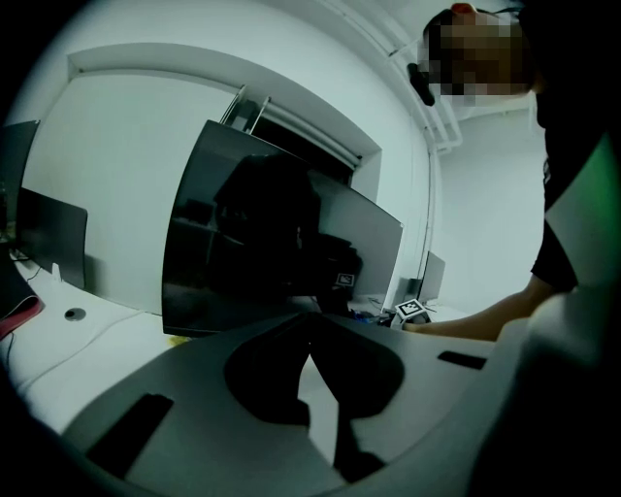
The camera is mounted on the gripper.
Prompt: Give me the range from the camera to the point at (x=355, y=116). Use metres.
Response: 0.65 metres.

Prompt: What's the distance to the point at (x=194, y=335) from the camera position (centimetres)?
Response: 19 centimetres.

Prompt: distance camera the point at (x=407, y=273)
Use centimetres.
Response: 114 centimetres.

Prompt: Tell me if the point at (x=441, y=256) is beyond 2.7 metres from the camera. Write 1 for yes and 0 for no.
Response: 0

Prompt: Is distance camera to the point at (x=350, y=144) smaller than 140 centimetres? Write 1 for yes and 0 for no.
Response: 1

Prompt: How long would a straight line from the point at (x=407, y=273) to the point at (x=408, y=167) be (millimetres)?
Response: 924 millimetres.

